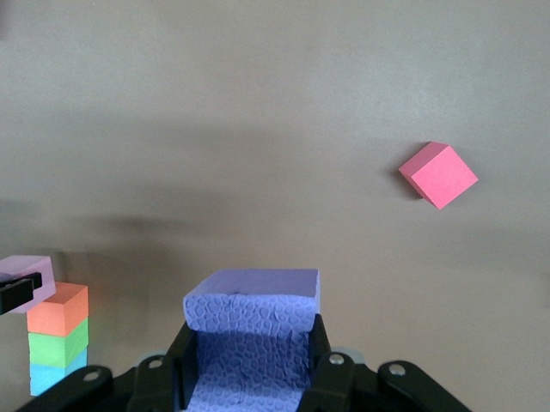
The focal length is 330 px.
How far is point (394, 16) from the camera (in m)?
0.423
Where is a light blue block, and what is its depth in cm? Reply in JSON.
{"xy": [45, 377], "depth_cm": 52.8}
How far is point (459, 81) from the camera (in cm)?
43.7
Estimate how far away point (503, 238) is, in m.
0.487
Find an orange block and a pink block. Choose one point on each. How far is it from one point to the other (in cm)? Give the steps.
Orange block: pixel (64, 311), depth ≈ 49.6 cm
Pink block: pixel (436, 171), depth ≈ 41.2 cm
Gap across the image ≈ 55.7 cm
Depth gap = 49.6 − 41.2 = 8.4 cm
Distance = √(gap across the image² + depth gap²) = √(55.7² + 8.4²) = 56.3 cm
